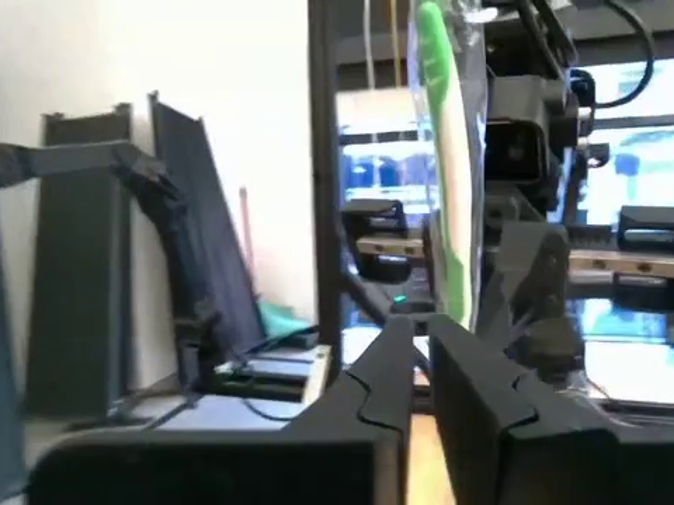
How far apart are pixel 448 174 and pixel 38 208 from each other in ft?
10.001

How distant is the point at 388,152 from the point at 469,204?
3604 millimetres

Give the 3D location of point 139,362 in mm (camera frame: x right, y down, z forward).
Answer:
(-1172, 661, 2843)

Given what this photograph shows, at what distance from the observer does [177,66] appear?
3.150 metres

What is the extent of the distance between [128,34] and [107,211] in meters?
1.156

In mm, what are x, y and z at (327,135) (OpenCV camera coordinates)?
(-12, -185, 724)

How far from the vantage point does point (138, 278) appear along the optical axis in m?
2.823

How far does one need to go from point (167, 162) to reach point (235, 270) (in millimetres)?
933

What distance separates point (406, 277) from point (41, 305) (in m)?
2.921

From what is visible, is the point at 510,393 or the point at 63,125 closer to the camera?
the point at 510,393

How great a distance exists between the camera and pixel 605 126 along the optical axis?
3199mm

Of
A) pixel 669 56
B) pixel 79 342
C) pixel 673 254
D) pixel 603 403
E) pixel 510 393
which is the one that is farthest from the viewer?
pixel 669 56

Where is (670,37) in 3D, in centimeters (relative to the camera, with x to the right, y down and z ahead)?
(232.4, -150.8, 292.5)

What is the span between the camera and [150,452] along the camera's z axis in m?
0.036

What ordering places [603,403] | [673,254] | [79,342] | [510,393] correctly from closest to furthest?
[510,393] < [673,254] < [603,403] < [79,342]

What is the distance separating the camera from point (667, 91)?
3.031m

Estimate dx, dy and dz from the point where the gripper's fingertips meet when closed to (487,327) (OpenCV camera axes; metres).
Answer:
(0.044, 0.014, 0.084)

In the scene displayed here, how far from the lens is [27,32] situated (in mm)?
2828

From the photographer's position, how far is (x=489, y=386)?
0.066m

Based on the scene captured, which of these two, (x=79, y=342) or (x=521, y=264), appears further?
(x=79, y=342)

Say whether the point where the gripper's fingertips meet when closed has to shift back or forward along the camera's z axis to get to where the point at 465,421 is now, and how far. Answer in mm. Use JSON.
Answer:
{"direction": "back", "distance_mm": 37}

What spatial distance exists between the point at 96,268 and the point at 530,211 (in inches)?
109.56

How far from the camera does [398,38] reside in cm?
336.3

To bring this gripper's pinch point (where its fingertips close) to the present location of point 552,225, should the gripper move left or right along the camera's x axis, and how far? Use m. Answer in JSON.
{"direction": "right", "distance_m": 0.081}

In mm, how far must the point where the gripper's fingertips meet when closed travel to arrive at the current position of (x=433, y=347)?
18

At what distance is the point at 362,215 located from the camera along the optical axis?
10.64 inches

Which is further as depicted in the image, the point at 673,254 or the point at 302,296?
the point at 302,296
